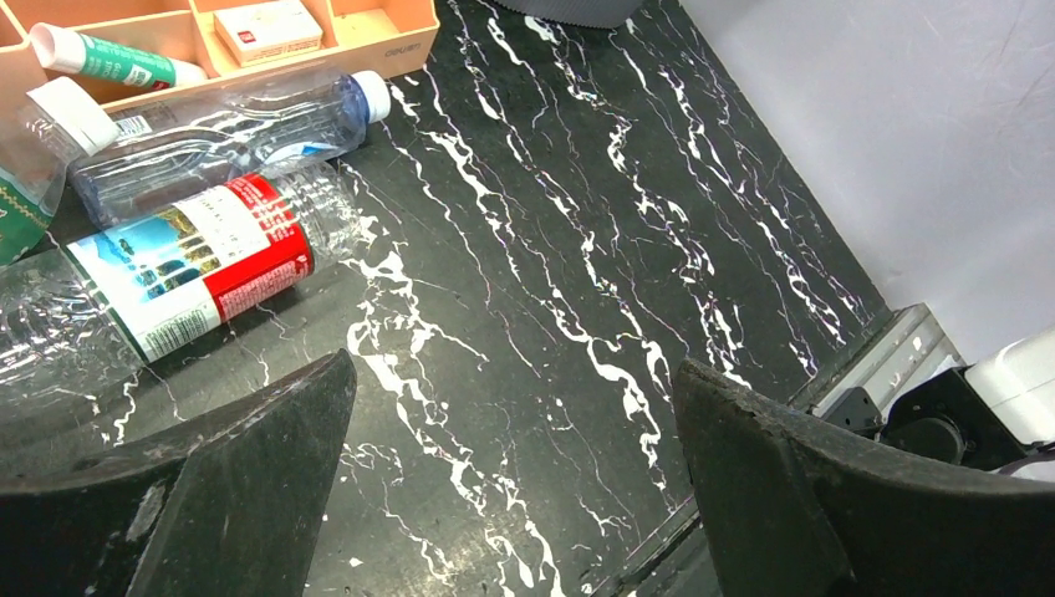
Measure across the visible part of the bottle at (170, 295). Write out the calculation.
Actual size ≈ 5.9 cm
Opposite edges: (142, 220), (188, 340)
Size in the image = √((188 - 142)² + (340 - 220)²) = 129 px
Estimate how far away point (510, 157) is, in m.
0.432
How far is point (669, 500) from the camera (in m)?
0.378
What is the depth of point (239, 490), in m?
0.091
